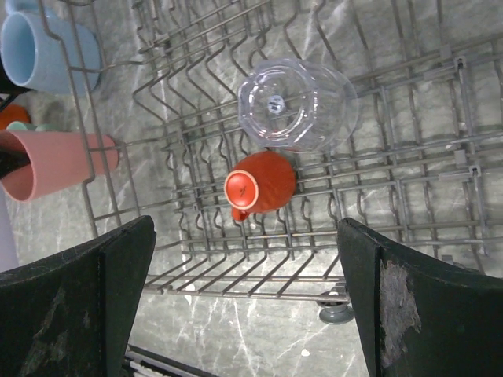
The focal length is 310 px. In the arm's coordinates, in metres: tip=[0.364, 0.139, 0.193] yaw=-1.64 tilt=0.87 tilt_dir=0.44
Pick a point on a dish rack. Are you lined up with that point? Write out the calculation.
Dish rack: at (416, 177)
Where the gripper would land if it went straight down: (346, 178)
Offset right in the picture ≈ 0.062 m
Offset up in the picture ≈ 0.005 m
Picture right, in the arm's axes = (cos(yaw), sin(yaw)) = (cos(-1.64), sin(-1.64)) = (-0.069, -0.998)
Picture up, in the arm's axes = (-sin(yaw), cos(yaw)) = (0.998, -0.069)
Move = offset right × picture right + offset up × picture up = 0.062 × (-0.069, -0.998) + 0.005 × (0.998, -0.069) = (0.001, -0.062) m
Goal = tip + move = (0.364, 0.139) + (0.001, -0.062) = (0.365, 0.077) m
Distance to move = √(0.001² + (-0.062)²) = 0.062 m
Lined up (within 0.02 m)? 0.062 ≥ 0.02, so no
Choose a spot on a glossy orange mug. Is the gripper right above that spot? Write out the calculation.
Glossy orange mug: at (259, 186)
Where the gripper would land if it went straight down: (346, 178)
Offset right in the picture ≈ -0.063 m
Offset up in the picture ≈ -0.004 m
Picture right, in the arm's axes = (cos(yaw), sin(yaw)) = (cos(-1.64), sin(-1.64)) = (-0.069, -0.998)
Picture up, in the arm's axes = (-sin(yaw), cos(yaw)) = (0.998, -0.069)
Move = offset right × picture right + offset up × picture up = -0.063 × (-0.069, -0.998) + (-0.004) × (0.998, -0.069) = (0.000, 0.063) m
Goal = tip + move = (0.364, 0.139) + (0.000, 0.063) = (0.364, 0.202) m
Distance to move = √(0.000² + 0.063²) = 0.063 m
Lined up (within 0.02 m)? 0.063 ≥ 0.02, so no
